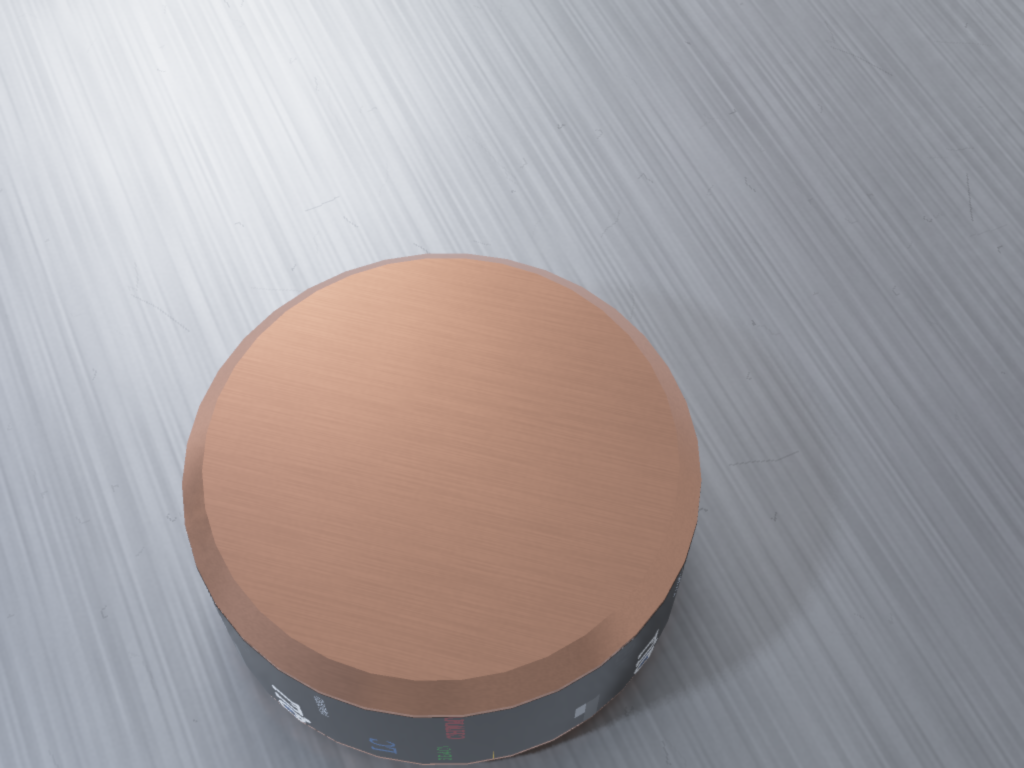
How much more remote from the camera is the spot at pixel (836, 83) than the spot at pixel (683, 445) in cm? 8.7 cm farther.
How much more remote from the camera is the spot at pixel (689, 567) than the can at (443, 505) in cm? 3.3 cm farther.
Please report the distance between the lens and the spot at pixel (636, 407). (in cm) 22.4 cm, roughly.
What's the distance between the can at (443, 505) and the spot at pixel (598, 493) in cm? 2.5 cm or so.
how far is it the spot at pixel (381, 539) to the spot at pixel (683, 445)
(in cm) ~5.1 cm
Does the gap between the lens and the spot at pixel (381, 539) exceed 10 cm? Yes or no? yes
